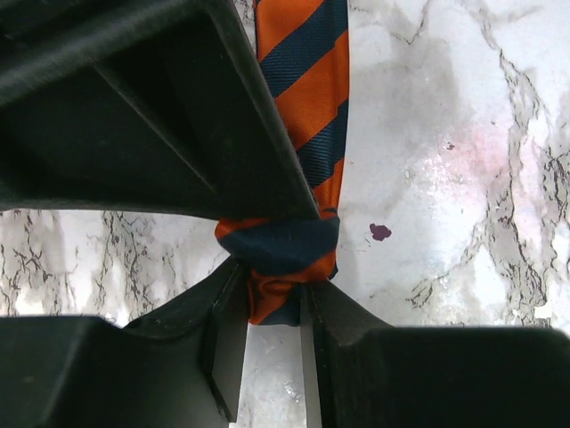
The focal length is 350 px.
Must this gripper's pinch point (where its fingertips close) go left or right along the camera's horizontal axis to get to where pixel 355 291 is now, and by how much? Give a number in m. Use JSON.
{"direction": "right", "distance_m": 0.038}

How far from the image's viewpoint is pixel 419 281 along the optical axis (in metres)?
0.155

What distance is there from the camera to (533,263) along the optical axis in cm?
14.9

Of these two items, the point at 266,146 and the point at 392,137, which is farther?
the point at 392,137

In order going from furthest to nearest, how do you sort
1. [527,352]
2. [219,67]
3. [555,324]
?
1. [555,324]
2. [219,67]
3. [527,352]

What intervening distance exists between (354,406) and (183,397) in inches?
1.28

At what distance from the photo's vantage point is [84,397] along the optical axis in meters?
0.035

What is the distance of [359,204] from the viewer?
0.161m

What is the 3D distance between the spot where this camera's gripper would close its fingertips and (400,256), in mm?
58

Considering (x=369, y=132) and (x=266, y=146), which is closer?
(x=266, y=146)

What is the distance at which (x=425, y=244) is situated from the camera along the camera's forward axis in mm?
156

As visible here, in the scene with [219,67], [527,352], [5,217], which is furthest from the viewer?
[5,217]

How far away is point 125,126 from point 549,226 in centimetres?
16.8

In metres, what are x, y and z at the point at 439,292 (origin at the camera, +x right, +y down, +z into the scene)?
(0.068, 0.033, 0.154)

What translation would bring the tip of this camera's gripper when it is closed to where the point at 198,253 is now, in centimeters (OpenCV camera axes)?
(-3.7, -0.2, 2.1)

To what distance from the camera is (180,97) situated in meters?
0.076

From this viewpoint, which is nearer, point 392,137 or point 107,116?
point 107,116

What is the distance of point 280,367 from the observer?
0.162 m

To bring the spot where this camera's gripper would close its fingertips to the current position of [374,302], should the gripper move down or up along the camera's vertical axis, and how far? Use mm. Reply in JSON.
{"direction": "down", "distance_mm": 19}

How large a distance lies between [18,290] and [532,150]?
0.261m

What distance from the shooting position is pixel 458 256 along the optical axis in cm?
15.4

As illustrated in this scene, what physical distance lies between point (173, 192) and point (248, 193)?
0.021m

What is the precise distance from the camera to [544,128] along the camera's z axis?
152mm

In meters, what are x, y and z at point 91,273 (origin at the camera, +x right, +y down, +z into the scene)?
(-0.100, 0.028, 0.177)

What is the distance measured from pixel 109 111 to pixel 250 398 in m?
0.141

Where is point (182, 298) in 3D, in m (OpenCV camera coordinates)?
(-0.028, 0.021, 0.093)

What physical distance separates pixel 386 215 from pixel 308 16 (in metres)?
0.096
